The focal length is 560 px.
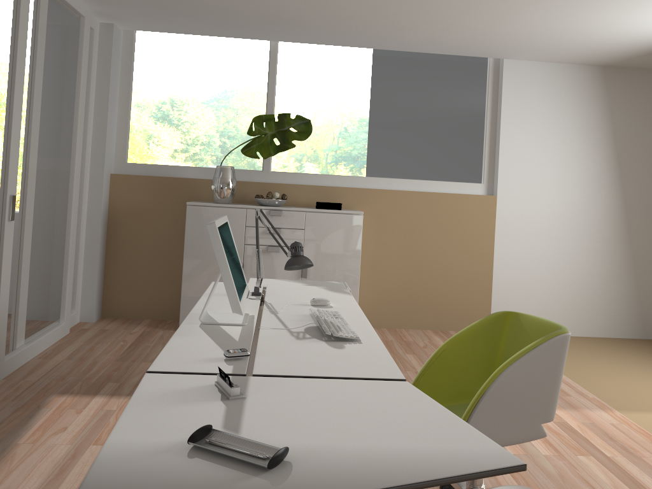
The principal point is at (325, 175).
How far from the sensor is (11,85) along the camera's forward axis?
337 cm

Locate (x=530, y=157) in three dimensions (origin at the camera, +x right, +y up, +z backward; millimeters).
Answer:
(1967, 170, -5401)

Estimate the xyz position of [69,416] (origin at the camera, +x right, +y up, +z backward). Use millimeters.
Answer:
(-1354, -1273, -2954)

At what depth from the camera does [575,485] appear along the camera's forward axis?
254cm

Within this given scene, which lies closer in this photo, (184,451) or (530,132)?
(184,451)

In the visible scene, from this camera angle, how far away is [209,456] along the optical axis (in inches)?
47.0

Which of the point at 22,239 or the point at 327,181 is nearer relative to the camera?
the point at 22,239

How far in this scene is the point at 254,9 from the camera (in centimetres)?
433

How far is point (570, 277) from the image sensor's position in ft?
17.8

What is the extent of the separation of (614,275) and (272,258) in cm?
333

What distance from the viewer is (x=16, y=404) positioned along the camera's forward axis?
307 cm

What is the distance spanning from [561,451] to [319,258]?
8.03 ft

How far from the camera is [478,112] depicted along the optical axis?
5486mm

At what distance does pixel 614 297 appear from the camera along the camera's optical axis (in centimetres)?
544

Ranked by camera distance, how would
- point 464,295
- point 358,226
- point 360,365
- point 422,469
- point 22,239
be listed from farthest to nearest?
point 464,295
point 358,226
point 22,239
point 360,365
point 422,469

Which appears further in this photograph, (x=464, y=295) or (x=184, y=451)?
(x=464, y=295)

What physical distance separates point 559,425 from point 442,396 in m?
1.43

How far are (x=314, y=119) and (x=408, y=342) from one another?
221 centimetres

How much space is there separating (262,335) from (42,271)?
2.52 meters

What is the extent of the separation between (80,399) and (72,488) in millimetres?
980

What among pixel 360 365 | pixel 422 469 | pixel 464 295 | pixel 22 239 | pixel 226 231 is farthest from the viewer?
pixel 464 295

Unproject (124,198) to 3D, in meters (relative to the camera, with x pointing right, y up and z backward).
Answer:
(-1.83, -0.21, -5.10)

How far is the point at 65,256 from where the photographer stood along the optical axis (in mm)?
4395
